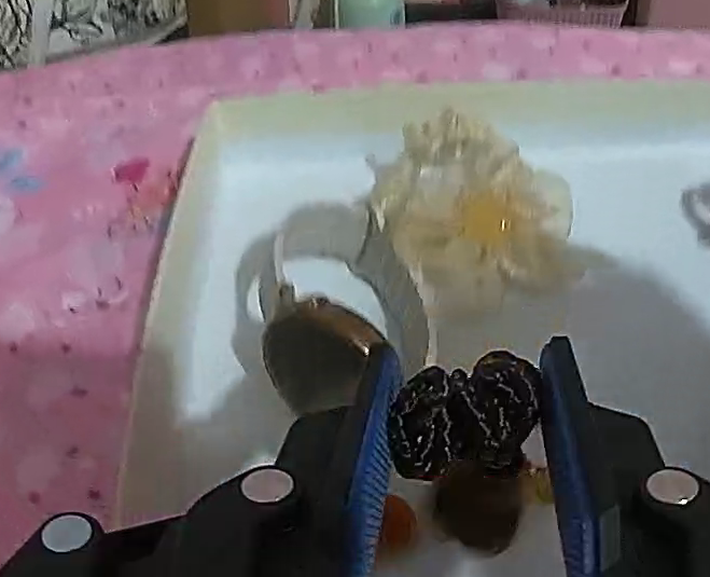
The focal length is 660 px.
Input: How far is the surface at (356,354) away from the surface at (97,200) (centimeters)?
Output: 16.2 cm
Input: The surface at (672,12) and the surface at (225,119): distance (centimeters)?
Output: 81.3 cm
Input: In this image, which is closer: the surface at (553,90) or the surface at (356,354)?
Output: the surface at (356,354)
